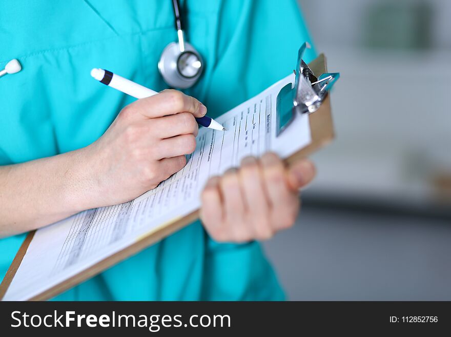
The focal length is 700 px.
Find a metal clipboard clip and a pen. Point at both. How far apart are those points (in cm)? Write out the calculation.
Metal clipboard clip: at (302, 92), depth ≈ 59.1 cm
Pen: at (142, 92), depth ≈ 63.5 cm
Offset in the image plane ≈ 14.0 cm
Depth offset = 63.5 - 59.1 = 4.4 cm
Distance = sqrt(offset in the image plane^2 + depth offset^2) = sqrt(14.0^2 + 4.4^2) = 14.7 cm
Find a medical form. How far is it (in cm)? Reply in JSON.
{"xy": [157, 202], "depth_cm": 60.7}
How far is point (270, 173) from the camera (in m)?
0.547
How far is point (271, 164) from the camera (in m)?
0.549
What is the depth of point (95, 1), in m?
0.680
